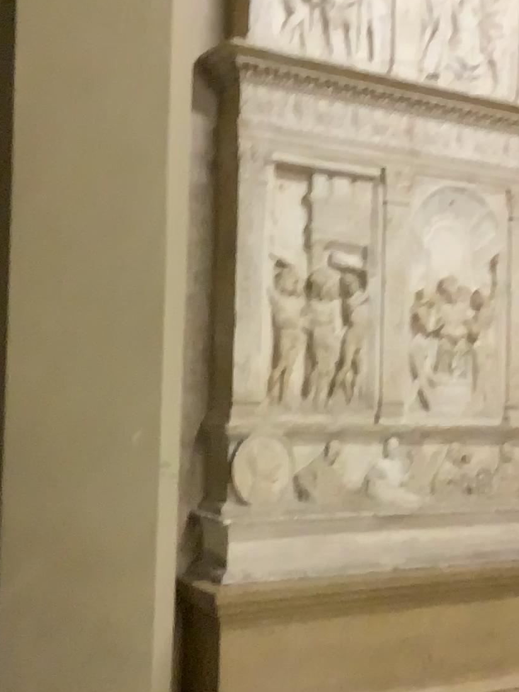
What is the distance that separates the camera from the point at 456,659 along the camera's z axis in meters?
4.53

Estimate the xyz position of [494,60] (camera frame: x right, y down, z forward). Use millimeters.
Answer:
(1121, -1363, 4839)

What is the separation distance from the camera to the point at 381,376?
178 inches

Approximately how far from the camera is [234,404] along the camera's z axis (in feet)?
13.6

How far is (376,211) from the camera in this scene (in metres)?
4.52

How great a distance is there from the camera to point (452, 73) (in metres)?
4.68

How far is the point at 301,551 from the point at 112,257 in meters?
1.44

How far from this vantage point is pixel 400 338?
458cm

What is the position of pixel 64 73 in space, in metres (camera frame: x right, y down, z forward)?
(-0.67, -0.94, 3.50)

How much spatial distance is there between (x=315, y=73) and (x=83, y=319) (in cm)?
152

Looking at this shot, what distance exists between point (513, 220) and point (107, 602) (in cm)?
272

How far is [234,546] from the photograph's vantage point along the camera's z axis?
3987 millimetres

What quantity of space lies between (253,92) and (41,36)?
3.21ft

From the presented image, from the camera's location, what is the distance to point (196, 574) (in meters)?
4.02

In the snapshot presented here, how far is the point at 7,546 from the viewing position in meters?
3.42

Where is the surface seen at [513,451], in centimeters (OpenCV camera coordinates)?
(123, 51, 487)
